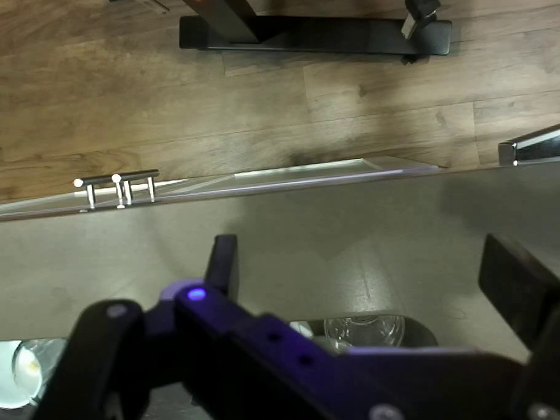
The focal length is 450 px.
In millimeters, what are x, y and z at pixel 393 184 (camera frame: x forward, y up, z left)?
(301, 17, -75)

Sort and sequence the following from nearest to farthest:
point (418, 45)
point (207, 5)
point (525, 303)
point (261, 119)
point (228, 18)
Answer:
point (525, 303), point (207, 5), point (228, 18), point (418, 45), point (261, 119)

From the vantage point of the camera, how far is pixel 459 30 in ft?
3.677

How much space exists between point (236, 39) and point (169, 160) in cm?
39.2

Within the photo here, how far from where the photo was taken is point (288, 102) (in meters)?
1.193

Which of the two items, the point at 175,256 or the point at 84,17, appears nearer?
the point at 175,256

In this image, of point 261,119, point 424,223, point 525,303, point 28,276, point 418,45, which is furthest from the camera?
point 261,119

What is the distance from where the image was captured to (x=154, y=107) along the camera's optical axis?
1.241 meters

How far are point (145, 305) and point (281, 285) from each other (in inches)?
4.13

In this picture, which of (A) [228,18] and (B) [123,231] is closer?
(B) [123,231]

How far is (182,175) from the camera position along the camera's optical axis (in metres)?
1.258

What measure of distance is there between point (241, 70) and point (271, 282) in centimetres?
97.4

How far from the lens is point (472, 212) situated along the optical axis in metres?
0.299

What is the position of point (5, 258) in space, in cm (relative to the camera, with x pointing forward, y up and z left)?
(34.2, -3.7, 20.8)

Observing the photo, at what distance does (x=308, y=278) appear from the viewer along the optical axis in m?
0.320

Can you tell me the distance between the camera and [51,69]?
1.262 meters

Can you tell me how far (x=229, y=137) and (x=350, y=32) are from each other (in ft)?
1.340

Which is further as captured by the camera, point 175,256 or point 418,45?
point 418,45

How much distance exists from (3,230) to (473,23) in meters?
1.139

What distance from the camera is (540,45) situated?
1.105 m

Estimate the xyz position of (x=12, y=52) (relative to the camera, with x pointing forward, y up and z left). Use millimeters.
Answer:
(1267, 444, 751)

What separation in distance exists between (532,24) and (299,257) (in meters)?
1.099

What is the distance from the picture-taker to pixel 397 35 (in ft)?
3.450
